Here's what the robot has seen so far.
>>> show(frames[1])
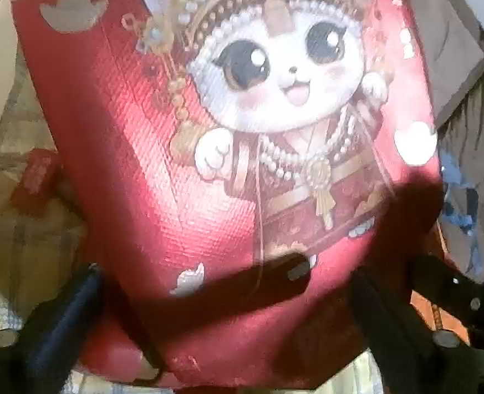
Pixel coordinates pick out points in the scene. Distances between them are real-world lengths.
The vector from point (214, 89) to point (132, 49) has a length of 2.6 cm.
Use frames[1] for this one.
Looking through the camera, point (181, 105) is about 9.2 cm away.
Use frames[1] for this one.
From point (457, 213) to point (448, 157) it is 20.3 cm.
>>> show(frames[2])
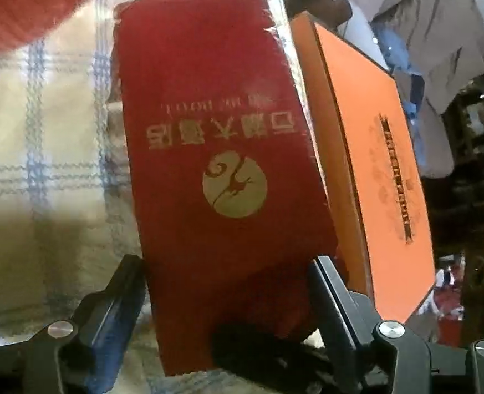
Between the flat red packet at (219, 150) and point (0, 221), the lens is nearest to point (0, 221).
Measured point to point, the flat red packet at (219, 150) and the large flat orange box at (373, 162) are 19.7 cm apart.
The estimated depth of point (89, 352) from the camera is 7.0 cm.
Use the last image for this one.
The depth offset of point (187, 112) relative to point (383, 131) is -19.3 cm.
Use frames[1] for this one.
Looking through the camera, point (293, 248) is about 12.0 cm away.
